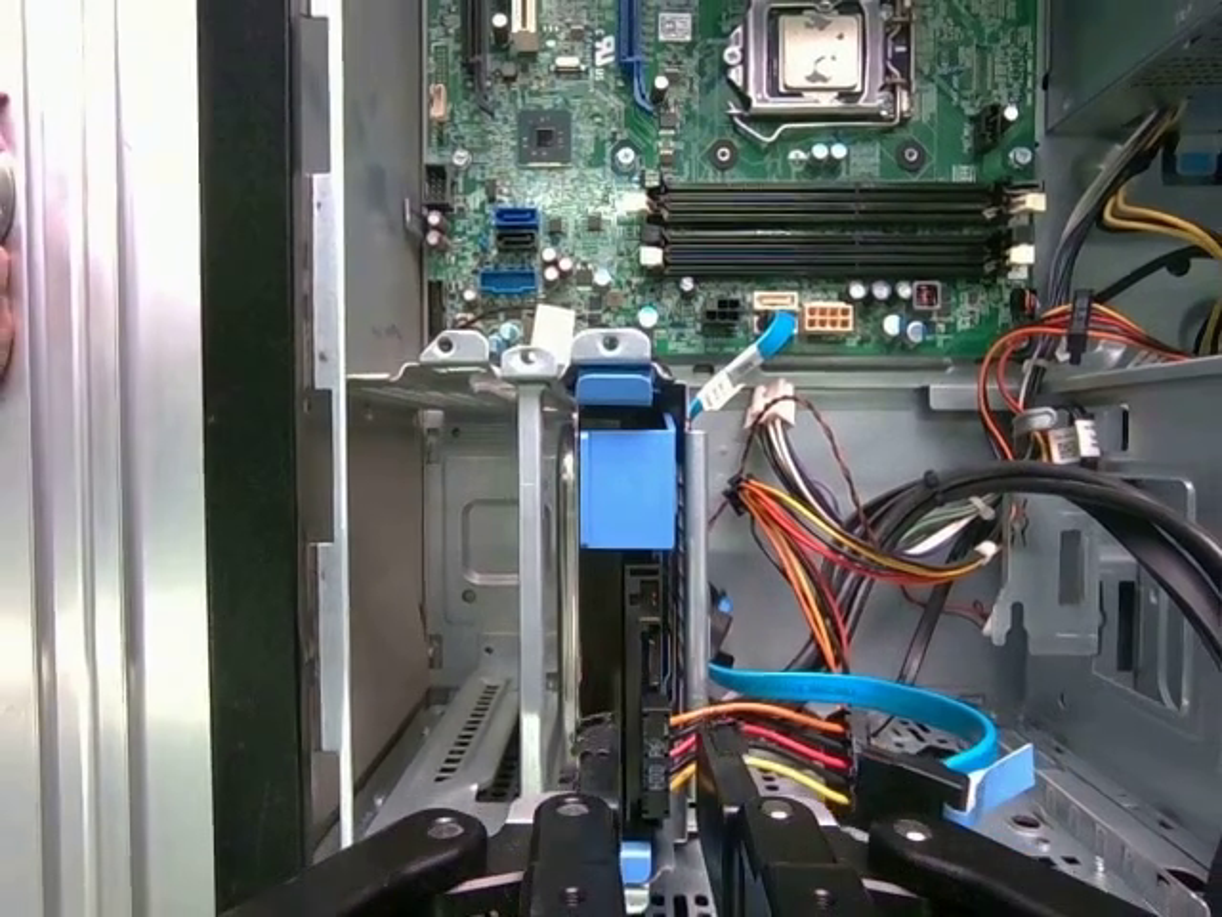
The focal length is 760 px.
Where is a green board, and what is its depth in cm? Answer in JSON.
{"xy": [974, 46], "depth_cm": 30.4}
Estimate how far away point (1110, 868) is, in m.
0.20
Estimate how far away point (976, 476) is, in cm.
25.7
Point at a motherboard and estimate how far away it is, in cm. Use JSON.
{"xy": [684, 170], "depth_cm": 30.6}
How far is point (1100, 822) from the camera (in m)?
0.21
